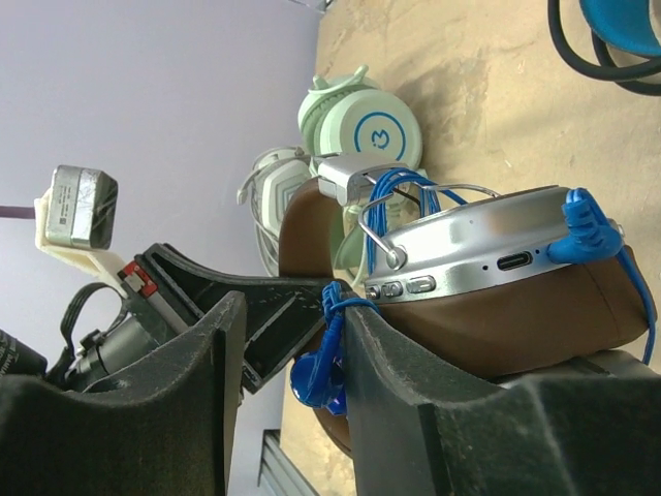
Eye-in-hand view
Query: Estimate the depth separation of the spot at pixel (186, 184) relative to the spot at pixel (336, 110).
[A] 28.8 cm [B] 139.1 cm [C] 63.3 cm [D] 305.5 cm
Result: A
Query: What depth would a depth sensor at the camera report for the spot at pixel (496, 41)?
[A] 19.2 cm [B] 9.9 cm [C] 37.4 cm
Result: C
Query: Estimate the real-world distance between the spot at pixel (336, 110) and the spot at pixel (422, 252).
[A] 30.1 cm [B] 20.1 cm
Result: A
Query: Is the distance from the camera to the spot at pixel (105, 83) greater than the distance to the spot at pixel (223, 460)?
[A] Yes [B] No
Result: A
